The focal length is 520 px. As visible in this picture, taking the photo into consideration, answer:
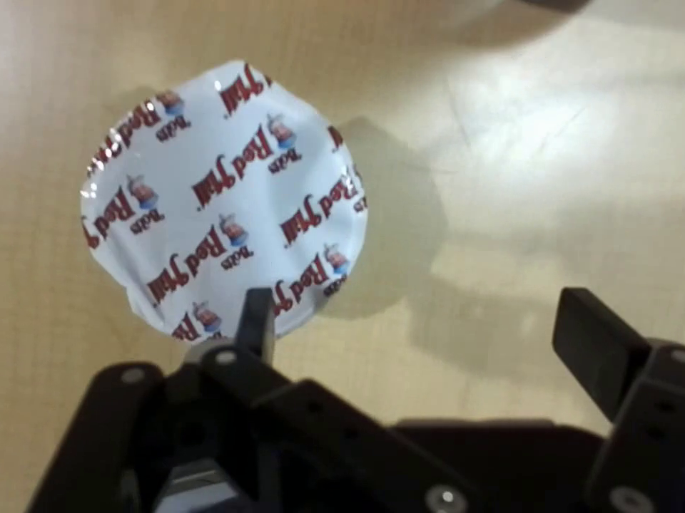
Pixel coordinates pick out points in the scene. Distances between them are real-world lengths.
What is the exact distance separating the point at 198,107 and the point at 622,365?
0.144 m

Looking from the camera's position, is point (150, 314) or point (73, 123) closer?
point (150, 314)

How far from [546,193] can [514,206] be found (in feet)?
0.062

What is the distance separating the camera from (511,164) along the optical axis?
279 millimetres

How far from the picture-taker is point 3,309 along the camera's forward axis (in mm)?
257

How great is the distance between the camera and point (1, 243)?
250mm

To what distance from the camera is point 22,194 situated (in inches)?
9.70

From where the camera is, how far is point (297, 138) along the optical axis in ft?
0.584

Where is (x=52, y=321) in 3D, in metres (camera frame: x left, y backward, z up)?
(0.149, -0.262, -0.033)

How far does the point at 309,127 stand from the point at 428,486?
132mm

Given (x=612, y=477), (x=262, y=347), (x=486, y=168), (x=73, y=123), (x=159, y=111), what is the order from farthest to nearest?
(x=486, y=168) > (x=73, y=123) > (x=159, y=111) > (x=262, y=347) > (x=612, y=477)

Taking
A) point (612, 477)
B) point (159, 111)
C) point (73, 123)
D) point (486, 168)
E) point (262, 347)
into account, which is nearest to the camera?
point (612, 477)

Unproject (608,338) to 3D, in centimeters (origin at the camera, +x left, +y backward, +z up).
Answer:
(-6.7, -13.6, -2.1)

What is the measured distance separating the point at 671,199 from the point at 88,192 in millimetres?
293

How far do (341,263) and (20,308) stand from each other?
17.8cm

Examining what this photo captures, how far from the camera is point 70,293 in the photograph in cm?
26.0

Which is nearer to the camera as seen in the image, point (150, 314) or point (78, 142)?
point (150, 314)

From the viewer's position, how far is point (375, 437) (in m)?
0.085

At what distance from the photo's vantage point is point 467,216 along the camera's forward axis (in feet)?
0.924

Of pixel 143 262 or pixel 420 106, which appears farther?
pixel 420 106

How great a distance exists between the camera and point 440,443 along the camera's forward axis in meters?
0.092

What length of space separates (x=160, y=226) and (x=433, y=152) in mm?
151

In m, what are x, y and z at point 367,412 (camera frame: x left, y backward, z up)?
(-0.014, -0.299, -0.089)
